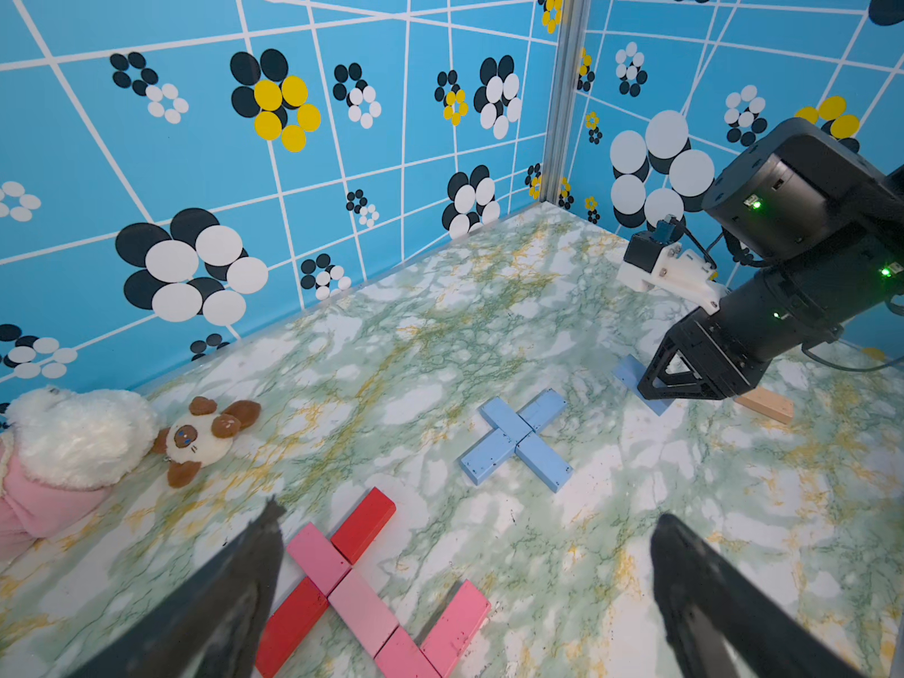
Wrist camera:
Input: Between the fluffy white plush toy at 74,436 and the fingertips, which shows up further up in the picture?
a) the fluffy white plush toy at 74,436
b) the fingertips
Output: a) the fluffy white plush toy at 74,436
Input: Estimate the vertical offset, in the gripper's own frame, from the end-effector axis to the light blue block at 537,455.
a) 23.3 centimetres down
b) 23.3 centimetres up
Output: a) 23.3 centimetres down
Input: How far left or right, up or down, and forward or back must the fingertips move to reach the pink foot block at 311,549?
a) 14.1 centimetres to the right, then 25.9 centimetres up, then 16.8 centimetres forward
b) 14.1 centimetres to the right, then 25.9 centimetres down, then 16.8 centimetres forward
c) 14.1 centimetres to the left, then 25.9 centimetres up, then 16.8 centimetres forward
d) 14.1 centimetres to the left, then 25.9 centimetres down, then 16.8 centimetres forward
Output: d) 14.1 centimetres to the left, then 25.9 centimetres down, then 16.8 centimetres forward
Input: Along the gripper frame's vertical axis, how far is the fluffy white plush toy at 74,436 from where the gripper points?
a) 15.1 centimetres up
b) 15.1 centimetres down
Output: b) 15.1 centimetres down
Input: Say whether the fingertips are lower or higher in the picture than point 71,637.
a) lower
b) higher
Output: b) higher
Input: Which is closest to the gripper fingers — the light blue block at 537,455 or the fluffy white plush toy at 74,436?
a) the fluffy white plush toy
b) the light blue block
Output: b) the light blue block
